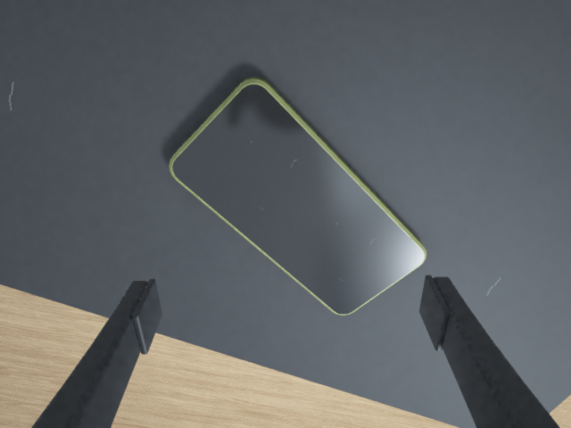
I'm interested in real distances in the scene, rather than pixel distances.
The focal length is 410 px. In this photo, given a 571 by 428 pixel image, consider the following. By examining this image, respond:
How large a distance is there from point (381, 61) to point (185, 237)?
141 millimetres

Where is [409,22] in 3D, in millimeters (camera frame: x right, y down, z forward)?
(55, -86, 182)

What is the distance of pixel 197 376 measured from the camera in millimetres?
1597

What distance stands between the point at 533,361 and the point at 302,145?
0.226 m

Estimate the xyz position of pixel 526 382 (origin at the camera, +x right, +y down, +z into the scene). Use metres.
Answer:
(0.172, 0.121, 0.290)

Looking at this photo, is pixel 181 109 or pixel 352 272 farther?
pixel 352 272

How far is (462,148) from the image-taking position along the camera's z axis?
209 mm

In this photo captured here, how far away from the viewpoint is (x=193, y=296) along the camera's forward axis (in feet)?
0.836

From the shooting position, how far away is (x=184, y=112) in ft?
0.660

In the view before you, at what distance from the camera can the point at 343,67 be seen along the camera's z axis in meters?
0.191

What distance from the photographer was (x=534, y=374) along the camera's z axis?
0.938 ft

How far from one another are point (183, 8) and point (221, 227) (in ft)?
0.367

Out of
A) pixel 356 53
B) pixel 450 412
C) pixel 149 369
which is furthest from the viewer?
pixel 149 369

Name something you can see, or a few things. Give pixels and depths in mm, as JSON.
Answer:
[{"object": "phone", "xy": [295, 199], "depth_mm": 214}]

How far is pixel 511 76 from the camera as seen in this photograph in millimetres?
192

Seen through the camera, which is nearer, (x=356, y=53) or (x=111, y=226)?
(x=356, y=53)

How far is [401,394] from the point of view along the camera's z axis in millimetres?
296

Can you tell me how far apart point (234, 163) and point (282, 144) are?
26 millimetres
